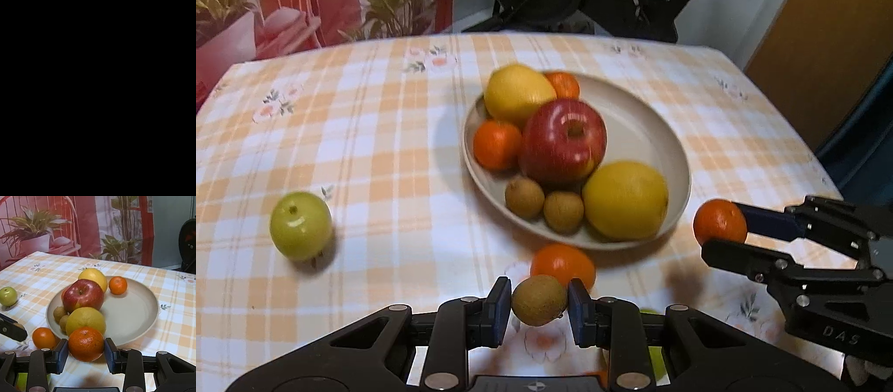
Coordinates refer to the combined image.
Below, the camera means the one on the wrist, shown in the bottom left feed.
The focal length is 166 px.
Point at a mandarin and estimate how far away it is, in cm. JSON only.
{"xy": [86, 343], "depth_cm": 13.1}
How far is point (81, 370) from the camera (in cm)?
21.4
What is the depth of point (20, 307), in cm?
35.6
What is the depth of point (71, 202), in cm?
66.7
